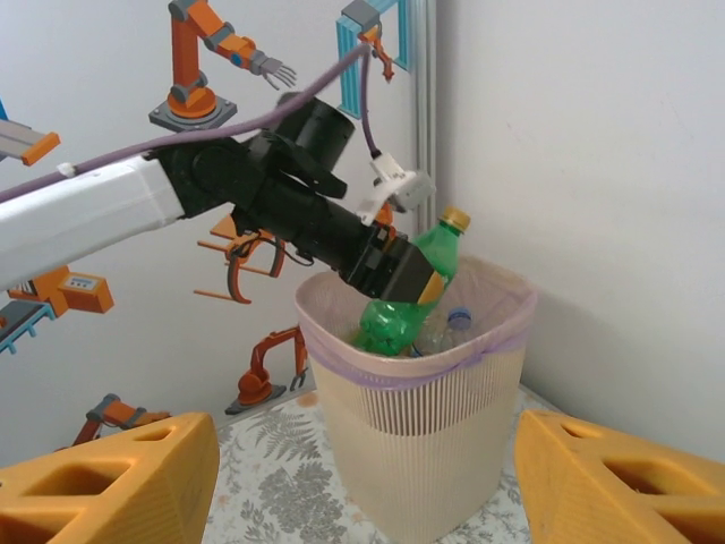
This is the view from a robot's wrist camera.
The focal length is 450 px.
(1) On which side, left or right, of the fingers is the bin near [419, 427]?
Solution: My answer: right.
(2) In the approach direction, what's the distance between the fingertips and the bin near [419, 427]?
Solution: 0.273 m more.
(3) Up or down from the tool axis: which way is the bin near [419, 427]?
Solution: In gripper coordinates, the vertical direction toward the bin near [419, 427] is down.
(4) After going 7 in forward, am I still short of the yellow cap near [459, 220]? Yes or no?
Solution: yes
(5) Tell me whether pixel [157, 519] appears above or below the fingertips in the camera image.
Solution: Pixel [157, 519] appears below the fingertips in the camera image.
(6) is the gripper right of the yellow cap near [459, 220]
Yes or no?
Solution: no
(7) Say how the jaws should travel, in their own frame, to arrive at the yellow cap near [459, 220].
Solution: The gripper should go 0.099 m to the right, 0.086 m down and 0.370 m forward.
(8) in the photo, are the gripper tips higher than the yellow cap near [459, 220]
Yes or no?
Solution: No.
